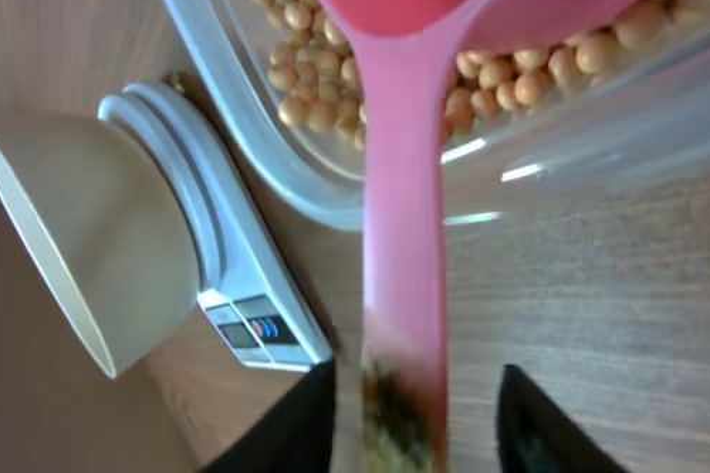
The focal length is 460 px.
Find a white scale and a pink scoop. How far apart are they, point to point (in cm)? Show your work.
White scale: pixel (250, 300), depth: about 30.1 cm
Pink scoop: pixel (415, 10), depth: about 6.2 cm
Gap in the image plane: about 13.7 cm
Depth gap = 30.1 - 6.2 = 23.9 cm
Straight-line distance = sqrt(gap in the image plane^2 + depth gap^2) = sqrt(13.7^2 + 23.9^2) = 27.5 cm
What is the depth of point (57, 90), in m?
0.529
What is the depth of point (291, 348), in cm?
29.6
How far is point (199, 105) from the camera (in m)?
0.286
